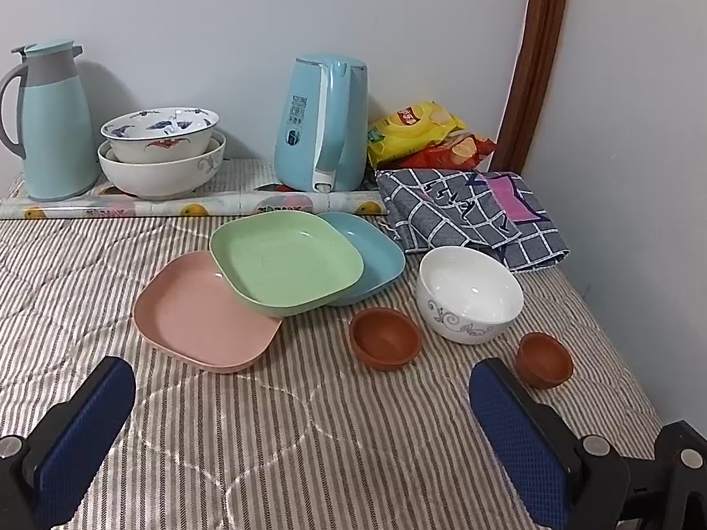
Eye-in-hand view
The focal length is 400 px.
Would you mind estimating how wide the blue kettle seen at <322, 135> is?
12.7 centimetres
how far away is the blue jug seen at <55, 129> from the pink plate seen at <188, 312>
35.0 centimetres
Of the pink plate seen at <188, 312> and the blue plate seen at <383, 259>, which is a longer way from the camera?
the blue plate
